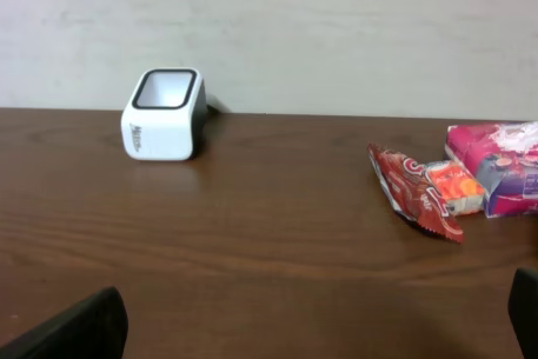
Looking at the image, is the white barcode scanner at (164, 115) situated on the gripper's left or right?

left

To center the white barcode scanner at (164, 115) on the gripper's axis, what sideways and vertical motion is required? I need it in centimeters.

left: 17.2, down: 5.6

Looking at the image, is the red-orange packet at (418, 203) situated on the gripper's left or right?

right

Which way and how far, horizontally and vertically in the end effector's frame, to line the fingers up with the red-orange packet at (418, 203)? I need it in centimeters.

right: 10.5, down: 10.5

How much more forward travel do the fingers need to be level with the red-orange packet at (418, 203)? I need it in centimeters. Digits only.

24.7

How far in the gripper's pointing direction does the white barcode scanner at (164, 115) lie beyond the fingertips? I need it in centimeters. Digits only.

36.8

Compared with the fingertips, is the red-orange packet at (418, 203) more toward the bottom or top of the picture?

top

